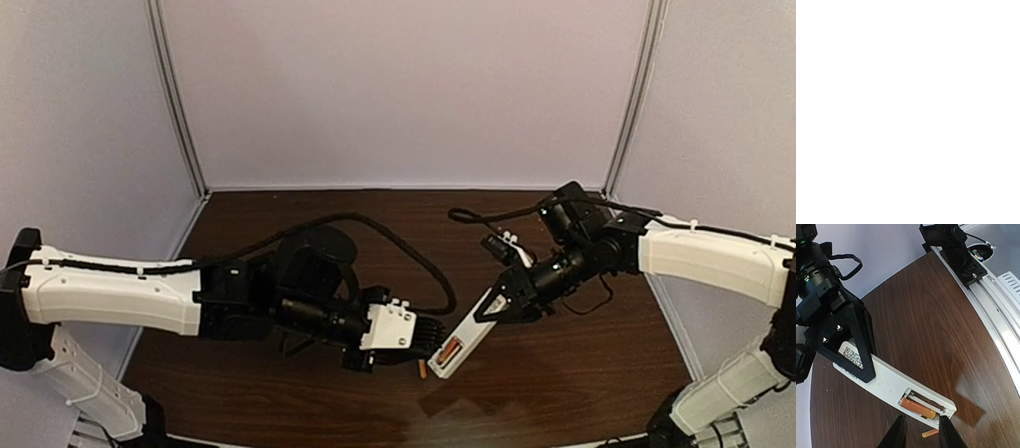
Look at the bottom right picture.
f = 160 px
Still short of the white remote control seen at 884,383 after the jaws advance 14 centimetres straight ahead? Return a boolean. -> false
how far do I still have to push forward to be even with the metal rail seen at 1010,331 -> Roughly 18.6 centimetres ahead of the tips.
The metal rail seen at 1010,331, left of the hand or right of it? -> The answer is right.
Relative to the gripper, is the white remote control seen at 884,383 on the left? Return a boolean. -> true
